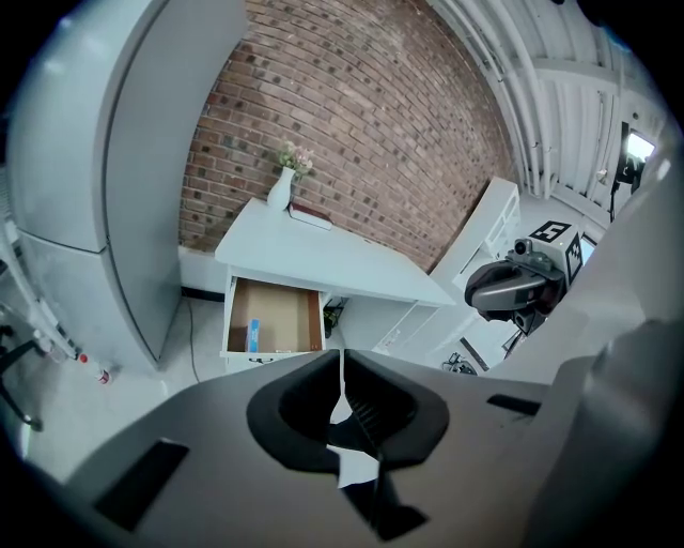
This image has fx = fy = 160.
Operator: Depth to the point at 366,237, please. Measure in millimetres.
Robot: 1233 millimetres
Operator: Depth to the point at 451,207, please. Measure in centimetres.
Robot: 136.6 centimetres
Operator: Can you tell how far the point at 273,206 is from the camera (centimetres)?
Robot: 75.3 centimetres
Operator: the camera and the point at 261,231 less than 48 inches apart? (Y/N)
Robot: Y
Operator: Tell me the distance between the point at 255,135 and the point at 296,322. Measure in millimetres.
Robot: 914 millimetres
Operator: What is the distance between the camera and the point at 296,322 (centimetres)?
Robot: 60.5 centimetres
